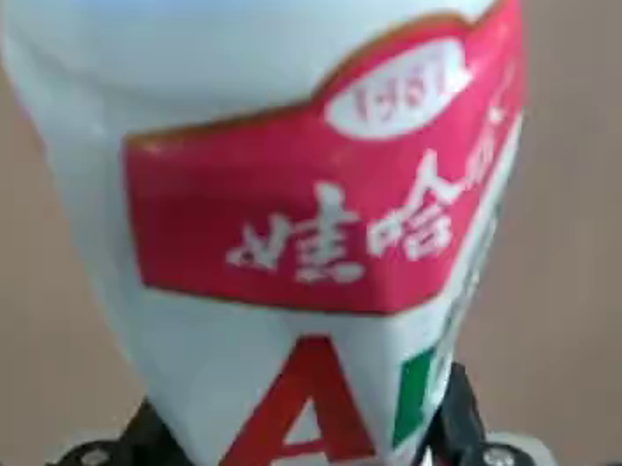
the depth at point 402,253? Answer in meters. 0.069 m.
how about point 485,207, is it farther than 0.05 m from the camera Yes.
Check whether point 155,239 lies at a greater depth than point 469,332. No.
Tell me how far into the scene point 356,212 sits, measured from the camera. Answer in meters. 0.064 m.
